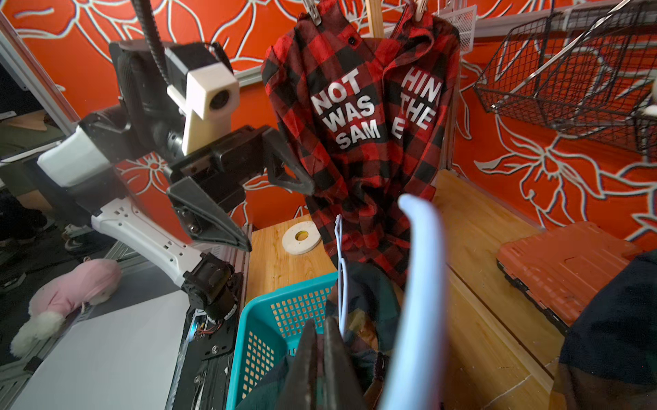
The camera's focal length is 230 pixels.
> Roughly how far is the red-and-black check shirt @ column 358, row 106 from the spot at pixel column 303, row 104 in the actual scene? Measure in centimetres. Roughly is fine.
11 centimetres
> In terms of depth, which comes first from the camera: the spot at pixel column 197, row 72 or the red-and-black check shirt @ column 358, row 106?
the spot at pixel column 197, row 72
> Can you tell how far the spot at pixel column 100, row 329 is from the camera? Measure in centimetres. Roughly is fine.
60 centimetres
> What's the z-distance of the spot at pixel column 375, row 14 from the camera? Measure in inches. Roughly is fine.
17 inches
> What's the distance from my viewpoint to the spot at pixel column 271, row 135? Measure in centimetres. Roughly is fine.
25 centimetres
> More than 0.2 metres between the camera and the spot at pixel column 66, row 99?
yes
